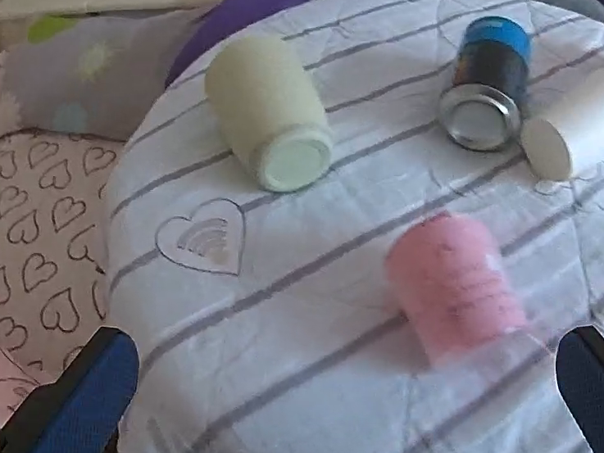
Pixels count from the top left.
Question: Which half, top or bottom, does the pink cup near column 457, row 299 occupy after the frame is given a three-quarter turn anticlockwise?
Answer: bottom

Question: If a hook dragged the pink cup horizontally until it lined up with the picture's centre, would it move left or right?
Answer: left

